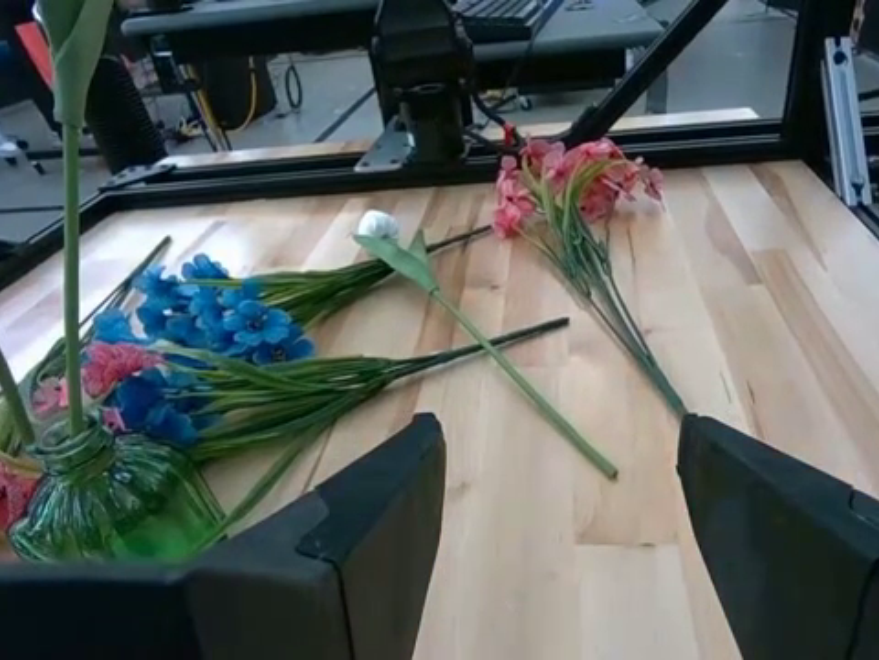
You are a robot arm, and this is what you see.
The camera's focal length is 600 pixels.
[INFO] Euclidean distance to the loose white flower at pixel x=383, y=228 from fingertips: 0.39 meters
